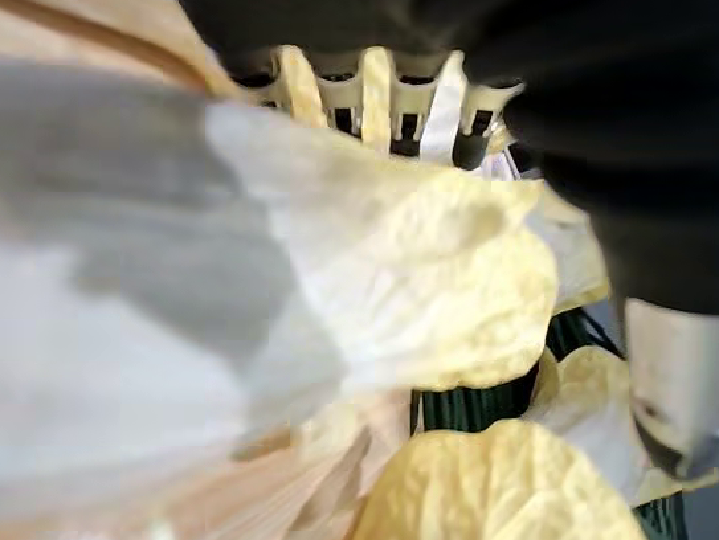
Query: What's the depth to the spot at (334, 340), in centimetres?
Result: Roughly 12.8 centimeters
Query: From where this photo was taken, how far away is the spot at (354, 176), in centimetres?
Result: Roughly 11.6 centimeters
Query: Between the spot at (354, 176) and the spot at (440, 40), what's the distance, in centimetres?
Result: Roughly 5.2 centimeters
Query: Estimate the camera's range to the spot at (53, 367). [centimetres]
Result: Roughly 10.1 centimeters
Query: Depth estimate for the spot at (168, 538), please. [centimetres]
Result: Roughly 9.5 centimeters
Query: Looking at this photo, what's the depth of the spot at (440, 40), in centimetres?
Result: Roughly 6.8 centimeters
